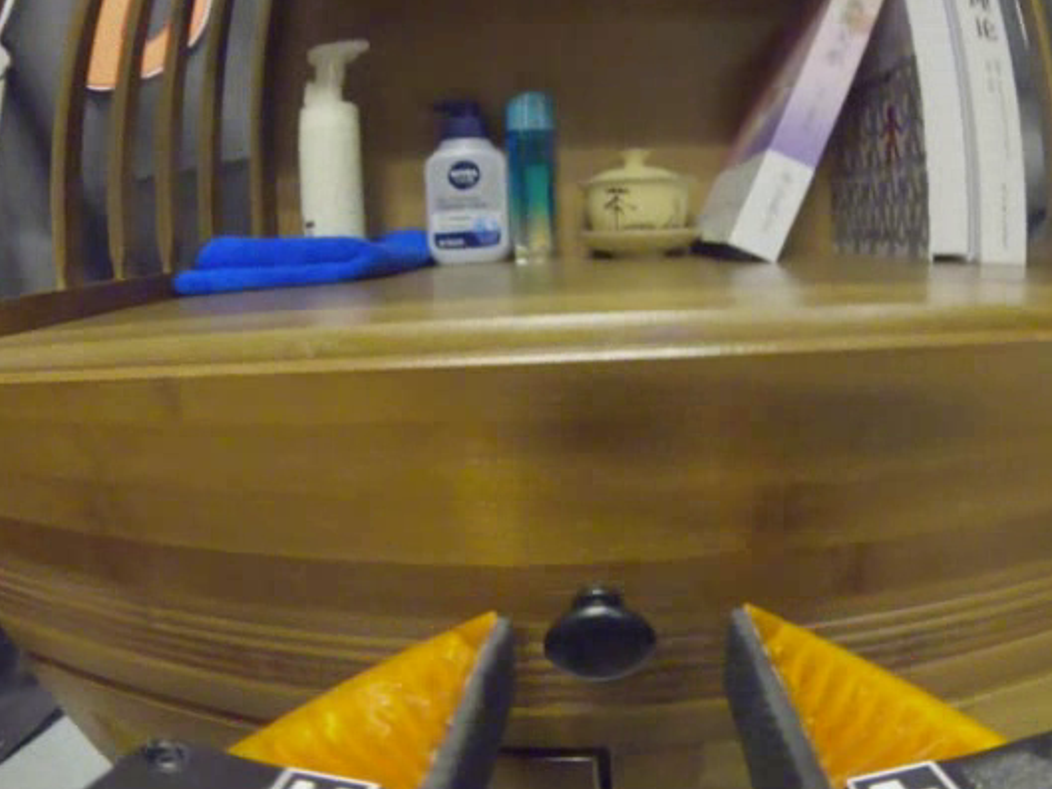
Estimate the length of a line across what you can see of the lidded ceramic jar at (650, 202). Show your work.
Physical span ≈ 7.6 cm
Edge pixels: (583, 202), (693, 202)
Apparent span = 693 − 583 = 110 px
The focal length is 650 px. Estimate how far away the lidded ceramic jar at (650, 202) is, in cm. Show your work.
Distance = focal length × physical span / apparent span = 650 × 7.6 / 110 = 44.9 cm
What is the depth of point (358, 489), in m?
0.16
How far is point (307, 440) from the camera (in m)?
0.15
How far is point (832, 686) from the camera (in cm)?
10.6
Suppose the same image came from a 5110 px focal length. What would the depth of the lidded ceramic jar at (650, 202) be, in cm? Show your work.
Distance = focal length × physical span / apparent span = 5110 × 7.6 / 110 = 353.1 cm
